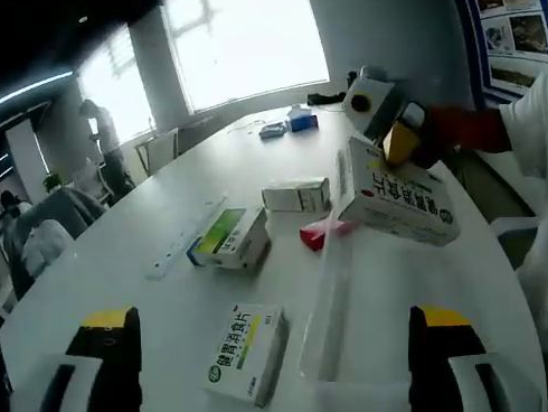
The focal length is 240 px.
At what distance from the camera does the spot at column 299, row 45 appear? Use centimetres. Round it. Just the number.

206

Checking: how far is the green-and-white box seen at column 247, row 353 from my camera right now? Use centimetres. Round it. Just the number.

21

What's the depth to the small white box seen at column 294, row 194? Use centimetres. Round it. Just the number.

45

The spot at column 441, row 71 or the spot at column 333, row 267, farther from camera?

spot at column 441, row 71

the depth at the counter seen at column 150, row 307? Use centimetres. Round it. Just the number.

33

